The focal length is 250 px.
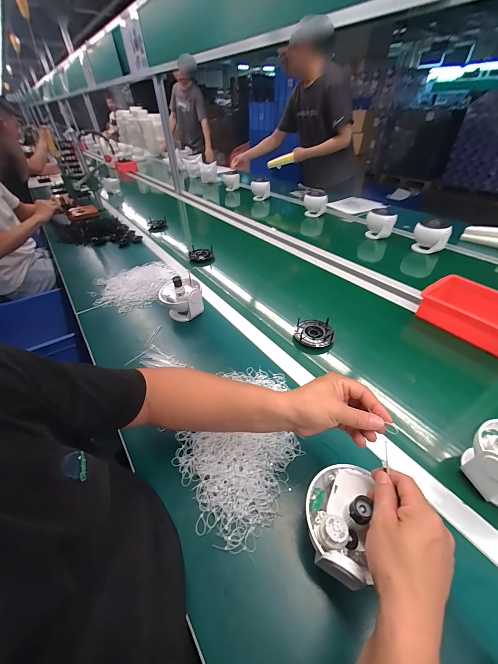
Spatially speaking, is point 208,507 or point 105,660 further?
point 208,507

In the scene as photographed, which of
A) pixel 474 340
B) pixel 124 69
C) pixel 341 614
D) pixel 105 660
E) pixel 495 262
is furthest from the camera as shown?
pixel 124 69

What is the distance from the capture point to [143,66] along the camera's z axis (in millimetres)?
1296

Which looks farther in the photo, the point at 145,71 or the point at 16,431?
the point at 145,71

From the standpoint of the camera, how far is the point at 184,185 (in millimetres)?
2520

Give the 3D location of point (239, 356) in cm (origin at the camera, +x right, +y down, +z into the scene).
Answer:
(-2.4, 6.2, 63.0)

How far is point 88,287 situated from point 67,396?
0.727m

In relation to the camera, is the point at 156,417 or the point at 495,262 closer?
the point at 156,417

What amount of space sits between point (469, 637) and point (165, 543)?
1.210 ft

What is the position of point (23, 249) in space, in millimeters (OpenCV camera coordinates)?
(-1084, -396, 1214)

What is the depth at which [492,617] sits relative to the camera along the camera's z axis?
0.296 metres

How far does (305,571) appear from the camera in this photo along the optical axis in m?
0.336

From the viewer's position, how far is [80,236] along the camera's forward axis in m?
1.140

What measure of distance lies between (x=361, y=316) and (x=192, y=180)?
197.2 cm

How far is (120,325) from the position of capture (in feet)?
2.401

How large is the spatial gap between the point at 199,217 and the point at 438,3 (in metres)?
1.300

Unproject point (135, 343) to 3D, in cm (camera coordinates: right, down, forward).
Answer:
(-30.2, 2.9, 67.1)

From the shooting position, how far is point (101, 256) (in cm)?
106.9

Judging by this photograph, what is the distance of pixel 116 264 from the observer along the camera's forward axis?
1.030 meters

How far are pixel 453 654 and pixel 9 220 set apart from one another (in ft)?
5.827

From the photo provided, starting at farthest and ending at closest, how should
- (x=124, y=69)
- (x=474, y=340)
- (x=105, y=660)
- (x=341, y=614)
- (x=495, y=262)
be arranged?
(x=124, y=69) > (x=495, y=262) > (x=474, y=340) > (x=341, y=614) > (x=105, y=660)

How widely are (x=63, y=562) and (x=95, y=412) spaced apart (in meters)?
0.136

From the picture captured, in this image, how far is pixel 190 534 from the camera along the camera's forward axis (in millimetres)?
362
